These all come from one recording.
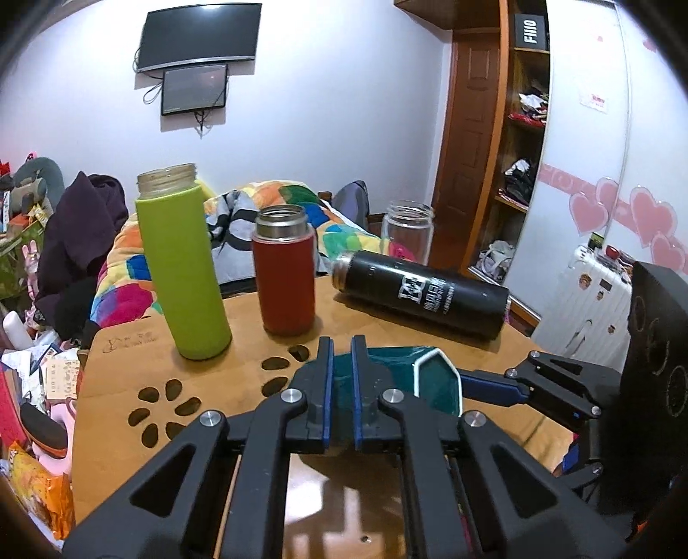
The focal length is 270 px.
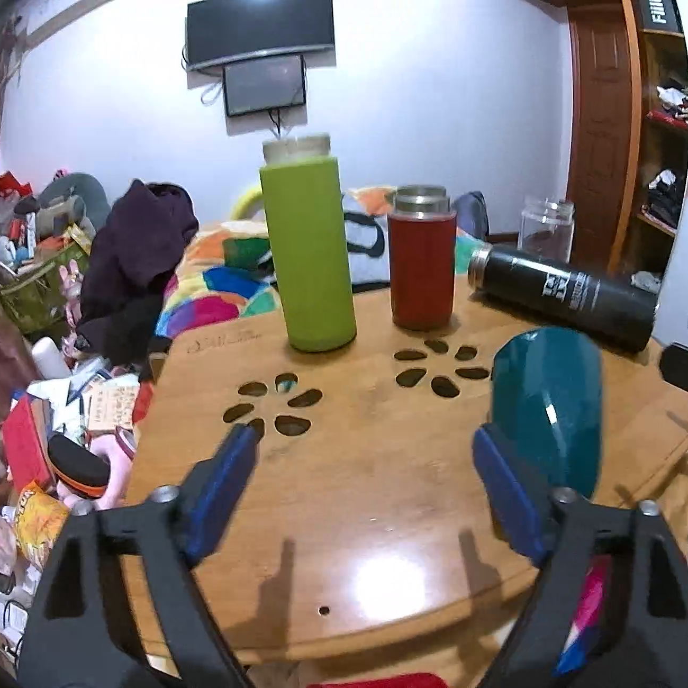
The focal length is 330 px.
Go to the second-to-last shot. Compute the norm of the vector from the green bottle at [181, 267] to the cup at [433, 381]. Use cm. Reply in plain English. About 19.9 cm.
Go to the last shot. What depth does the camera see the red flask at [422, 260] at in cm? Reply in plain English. It's about 26.4 cm away.
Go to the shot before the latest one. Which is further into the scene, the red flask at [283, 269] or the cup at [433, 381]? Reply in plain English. My answer is the red flask.
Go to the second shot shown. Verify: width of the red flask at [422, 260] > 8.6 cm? No
